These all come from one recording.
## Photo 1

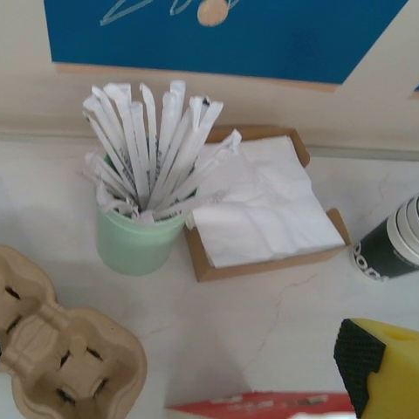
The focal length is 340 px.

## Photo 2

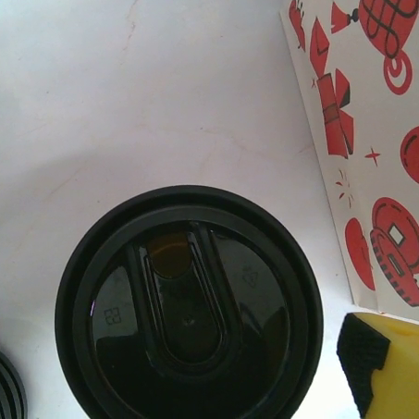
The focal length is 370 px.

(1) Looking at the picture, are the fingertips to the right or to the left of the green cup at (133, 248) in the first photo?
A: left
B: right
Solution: B
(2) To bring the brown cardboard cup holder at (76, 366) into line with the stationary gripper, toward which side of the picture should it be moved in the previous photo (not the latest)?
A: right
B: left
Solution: A
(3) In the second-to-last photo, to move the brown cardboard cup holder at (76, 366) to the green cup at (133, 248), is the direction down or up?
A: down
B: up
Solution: B
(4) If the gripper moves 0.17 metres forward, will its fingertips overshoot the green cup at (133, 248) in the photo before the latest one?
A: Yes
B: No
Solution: B
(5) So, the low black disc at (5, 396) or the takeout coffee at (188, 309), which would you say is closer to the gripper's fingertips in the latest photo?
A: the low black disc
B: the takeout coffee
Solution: B
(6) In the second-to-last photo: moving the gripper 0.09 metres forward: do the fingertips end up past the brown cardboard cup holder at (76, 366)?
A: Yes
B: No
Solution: B
